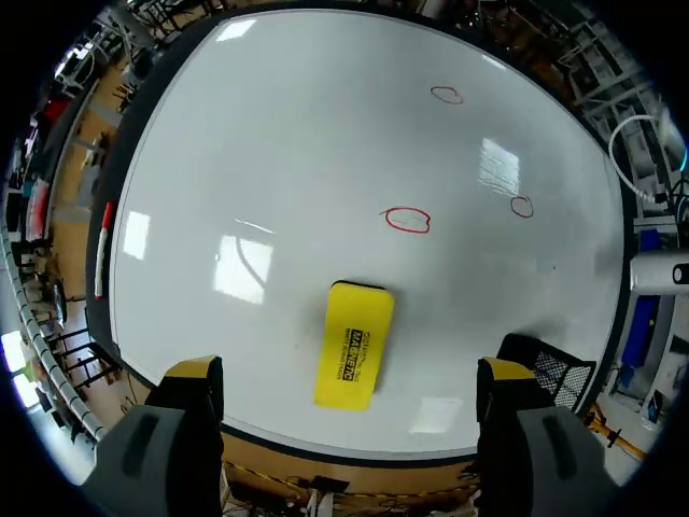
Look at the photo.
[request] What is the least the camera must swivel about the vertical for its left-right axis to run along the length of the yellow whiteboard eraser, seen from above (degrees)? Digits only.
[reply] 81
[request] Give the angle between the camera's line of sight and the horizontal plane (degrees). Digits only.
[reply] 90
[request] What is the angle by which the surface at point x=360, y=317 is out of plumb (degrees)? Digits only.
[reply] 87
